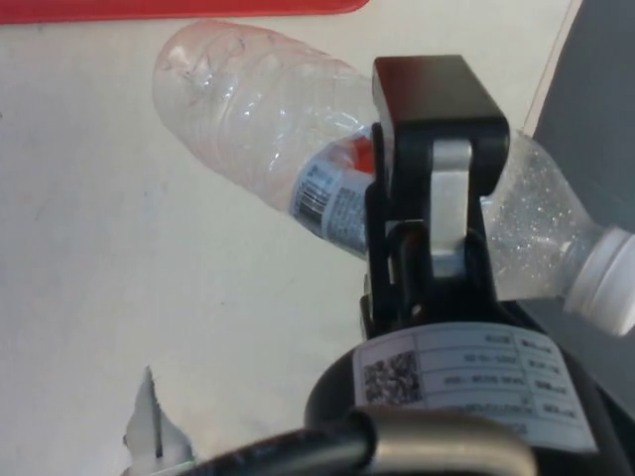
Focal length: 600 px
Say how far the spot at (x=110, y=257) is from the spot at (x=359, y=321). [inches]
12.8

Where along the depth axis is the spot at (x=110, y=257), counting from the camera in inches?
21.2

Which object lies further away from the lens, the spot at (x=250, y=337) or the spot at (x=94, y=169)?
spot at (x=250, y=337)

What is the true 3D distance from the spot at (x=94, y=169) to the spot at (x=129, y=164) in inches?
1.1

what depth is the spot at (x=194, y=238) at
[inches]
22.3

